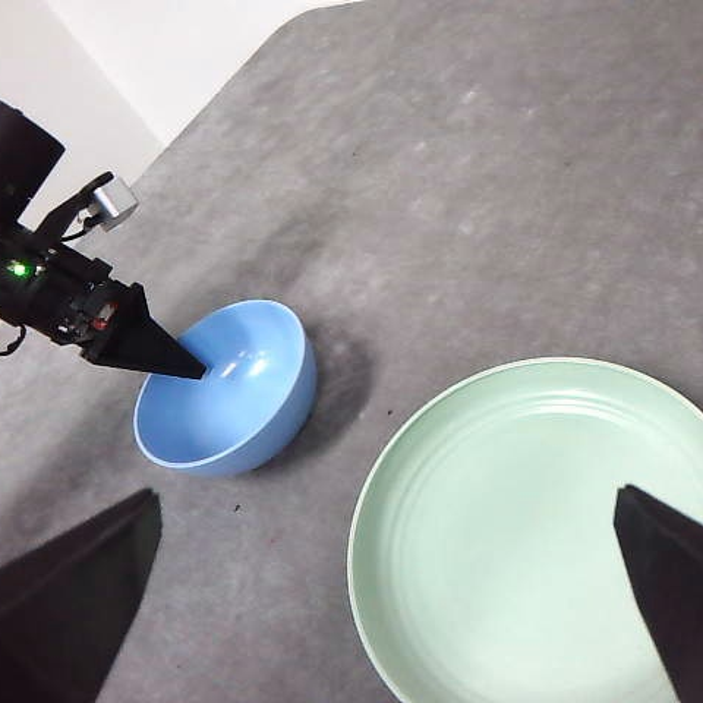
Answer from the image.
1. How far must I push the gripper forward so the fingertips line up with the blue bowl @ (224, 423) (centimetres)?
Roughly 32.6 cm.
2. I need the distance from the fingertips to the green plate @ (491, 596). Answer in centimetres.
I estimate 23.5 cm.
3. For the next grasp on the blue bowl, shift left or shift right?
For the blue bowl, it's left.
